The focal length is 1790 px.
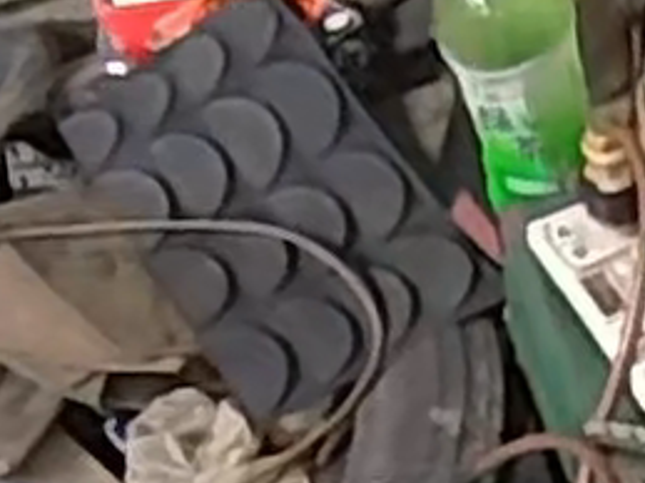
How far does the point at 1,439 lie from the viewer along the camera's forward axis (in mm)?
899

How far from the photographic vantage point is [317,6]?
1.000m

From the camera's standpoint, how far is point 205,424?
0.888 m

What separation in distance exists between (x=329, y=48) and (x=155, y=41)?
110 millimetres

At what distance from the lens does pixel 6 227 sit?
938mm

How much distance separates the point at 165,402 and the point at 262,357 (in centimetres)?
6.6

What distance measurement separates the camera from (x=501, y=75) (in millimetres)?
843

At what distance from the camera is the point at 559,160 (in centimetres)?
89.1

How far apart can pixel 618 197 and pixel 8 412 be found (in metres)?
0.343

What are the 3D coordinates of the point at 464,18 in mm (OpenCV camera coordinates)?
(66, -103, 842)

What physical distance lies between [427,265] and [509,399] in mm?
92

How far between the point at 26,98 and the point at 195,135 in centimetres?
14.4

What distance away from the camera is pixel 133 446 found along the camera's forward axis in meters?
0.880

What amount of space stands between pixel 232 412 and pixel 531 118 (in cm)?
20.3

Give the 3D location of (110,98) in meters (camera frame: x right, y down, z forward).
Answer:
(-0.118, -0.079, 1.003)

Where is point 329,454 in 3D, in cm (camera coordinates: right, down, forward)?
(0.4, 10.2, 85.6)

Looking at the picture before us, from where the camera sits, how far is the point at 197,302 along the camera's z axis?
904mm

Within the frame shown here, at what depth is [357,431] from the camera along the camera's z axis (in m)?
0.850
